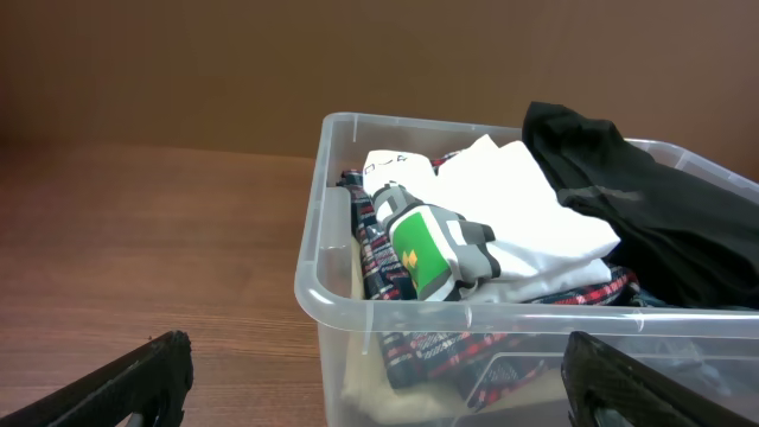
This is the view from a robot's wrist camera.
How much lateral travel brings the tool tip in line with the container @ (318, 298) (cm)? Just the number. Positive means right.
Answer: -2.5
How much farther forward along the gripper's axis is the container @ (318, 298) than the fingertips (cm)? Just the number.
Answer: 6.0
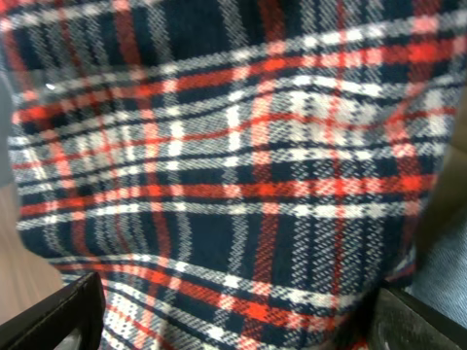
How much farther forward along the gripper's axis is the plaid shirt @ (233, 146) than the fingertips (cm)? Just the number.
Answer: 2.0
